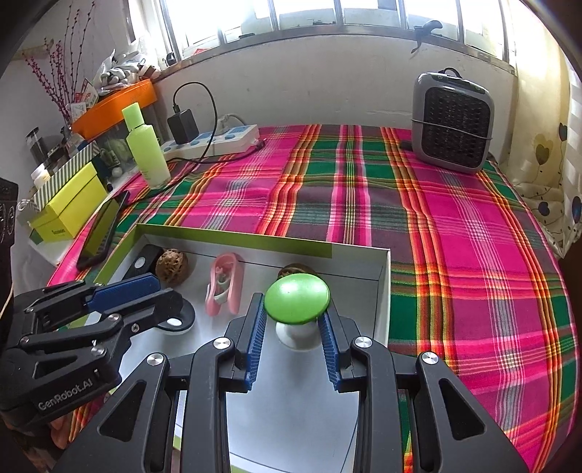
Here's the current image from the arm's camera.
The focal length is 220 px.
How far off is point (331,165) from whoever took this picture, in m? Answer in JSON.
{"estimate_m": 0.276}
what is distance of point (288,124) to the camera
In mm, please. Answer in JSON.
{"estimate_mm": 481}
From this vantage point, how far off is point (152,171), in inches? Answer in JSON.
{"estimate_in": 11.9}
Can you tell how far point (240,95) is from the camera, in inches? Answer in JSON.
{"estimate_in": 17.7}
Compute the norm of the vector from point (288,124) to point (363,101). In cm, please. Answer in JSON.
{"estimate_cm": 18.4}
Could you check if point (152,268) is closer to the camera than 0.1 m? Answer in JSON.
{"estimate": false}
